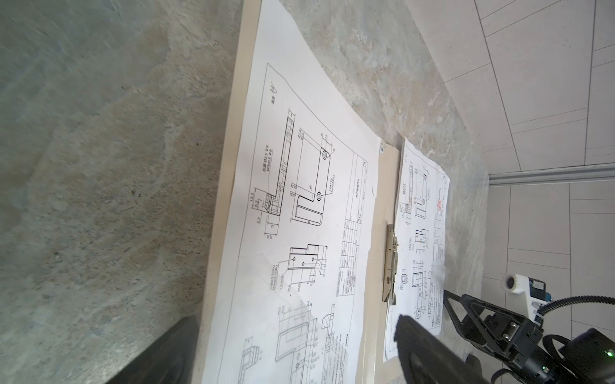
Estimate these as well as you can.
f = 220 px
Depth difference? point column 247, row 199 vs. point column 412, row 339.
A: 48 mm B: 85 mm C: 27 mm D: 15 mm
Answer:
B: 85 mm
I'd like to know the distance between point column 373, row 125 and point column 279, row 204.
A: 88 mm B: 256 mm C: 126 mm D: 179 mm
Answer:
D: 179 mm
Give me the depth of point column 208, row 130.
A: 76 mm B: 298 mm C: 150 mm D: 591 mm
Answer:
C: 150 mm
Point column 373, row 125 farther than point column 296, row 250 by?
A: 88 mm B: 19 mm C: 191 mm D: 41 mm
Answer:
A: 88 mm
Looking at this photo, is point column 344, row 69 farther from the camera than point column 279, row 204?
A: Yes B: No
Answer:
A: Yes
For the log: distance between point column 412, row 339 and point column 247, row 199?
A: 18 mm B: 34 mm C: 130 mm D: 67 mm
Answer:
C: 130 mm
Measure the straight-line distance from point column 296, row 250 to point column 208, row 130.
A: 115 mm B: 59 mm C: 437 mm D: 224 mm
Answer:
A: 115 mm
